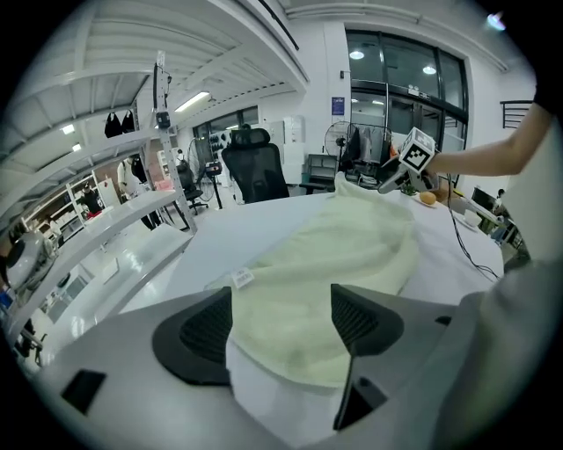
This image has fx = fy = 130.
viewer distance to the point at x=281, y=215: 41.2 centimeters
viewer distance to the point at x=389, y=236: 29.3 centimeters
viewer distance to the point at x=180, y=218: 256.6 centimeters
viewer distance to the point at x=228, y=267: 24.5 centimeters
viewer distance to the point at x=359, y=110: 227.6 centimeters
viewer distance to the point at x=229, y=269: 24.0 centimeters
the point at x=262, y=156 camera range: 102.3 centimeters
